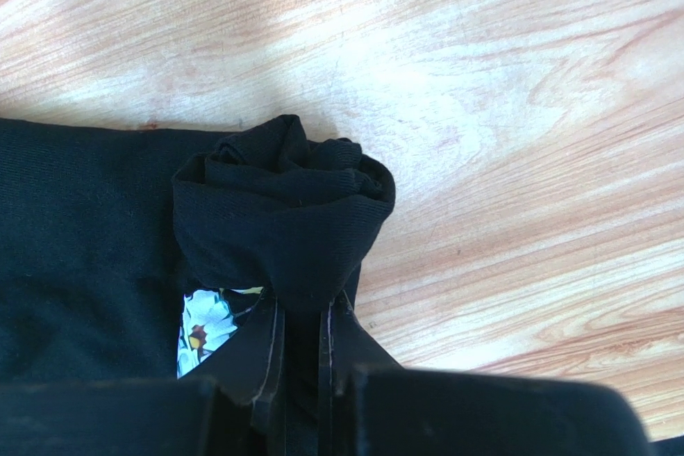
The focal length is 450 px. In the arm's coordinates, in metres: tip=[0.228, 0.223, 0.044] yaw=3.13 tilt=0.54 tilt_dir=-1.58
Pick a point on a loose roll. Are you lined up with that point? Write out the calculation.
Loose roll: at (286, 204)
Going straight down, the gripper lands at: (301, 264)
Gap right in the image ≈ -0.003 m
Gap up in the image ≈ 0.035 m
Image right, in the arm's axes = (cos(yaw), sin(yaw)) = (cos(3.13), sin(3.13)) = (-1.000, 0.012)
Image up, in the arm's axes = (-sin(yaw), cos(yaw)) = (-0.012, -1.000)
Move = gap right × image right + gap up × image up = -0.003 × (-1.000, 0.012) + 0.035 × (-0.012, -1.000) = (0.003, -0.035) m
Target = tip + move = (0.228, 0.223) + (0.003, -0.035) = (0.231, 0.188) m
Distance to move = √(0.003² + (-0.035)²) = 0.035 m
Lined up (within 0.02 m)? 0.035 ≥ 0.02, so no
